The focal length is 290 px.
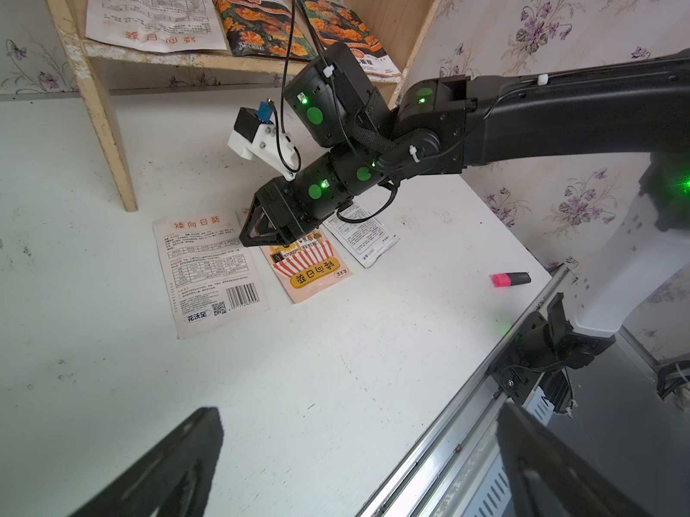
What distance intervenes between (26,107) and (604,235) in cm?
109.8

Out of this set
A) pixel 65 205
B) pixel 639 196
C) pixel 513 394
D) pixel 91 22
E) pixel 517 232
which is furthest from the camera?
pixel 517 232

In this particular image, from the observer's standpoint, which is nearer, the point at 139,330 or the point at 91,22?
the point at 91,22

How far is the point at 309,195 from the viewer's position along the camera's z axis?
32.3 cm

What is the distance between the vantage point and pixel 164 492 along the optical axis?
71 mm

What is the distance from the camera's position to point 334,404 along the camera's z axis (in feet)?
1.243

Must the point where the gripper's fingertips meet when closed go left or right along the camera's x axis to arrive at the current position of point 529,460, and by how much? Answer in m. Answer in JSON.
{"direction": "right", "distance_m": 0.045}

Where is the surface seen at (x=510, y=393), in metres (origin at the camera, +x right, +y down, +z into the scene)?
(0.269, 0.206, 0.458)

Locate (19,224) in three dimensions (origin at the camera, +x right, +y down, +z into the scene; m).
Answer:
(-0.392, -0.039, 0.373)

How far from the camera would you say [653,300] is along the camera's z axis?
60.3cm

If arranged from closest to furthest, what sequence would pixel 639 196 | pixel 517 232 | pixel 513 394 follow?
pixel 639 196 < pixel 513 394 < pixel 517 232

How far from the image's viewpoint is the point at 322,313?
436 mm

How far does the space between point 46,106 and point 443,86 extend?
1.927 ft

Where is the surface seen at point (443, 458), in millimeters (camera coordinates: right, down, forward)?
(134, 253, 387)

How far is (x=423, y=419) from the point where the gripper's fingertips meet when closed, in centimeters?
36.4

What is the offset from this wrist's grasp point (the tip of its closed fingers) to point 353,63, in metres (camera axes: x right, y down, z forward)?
(0.003, -0.207, 0.153)

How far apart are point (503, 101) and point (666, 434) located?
28.75 inches

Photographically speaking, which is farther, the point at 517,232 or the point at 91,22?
the point at 517,232

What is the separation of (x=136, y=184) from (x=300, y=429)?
1.314 ft

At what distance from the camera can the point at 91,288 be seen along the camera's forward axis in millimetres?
362

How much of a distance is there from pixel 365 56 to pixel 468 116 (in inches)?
10.40

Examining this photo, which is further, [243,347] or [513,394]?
[513,394]

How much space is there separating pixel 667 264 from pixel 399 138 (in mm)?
310

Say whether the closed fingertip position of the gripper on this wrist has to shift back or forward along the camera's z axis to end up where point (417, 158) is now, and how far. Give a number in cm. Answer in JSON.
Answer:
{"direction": "forward", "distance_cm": 15.1}

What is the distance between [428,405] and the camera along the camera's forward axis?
1.366ft

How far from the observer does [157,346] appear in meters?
0.352

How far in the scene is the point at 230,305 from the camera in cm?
40.0
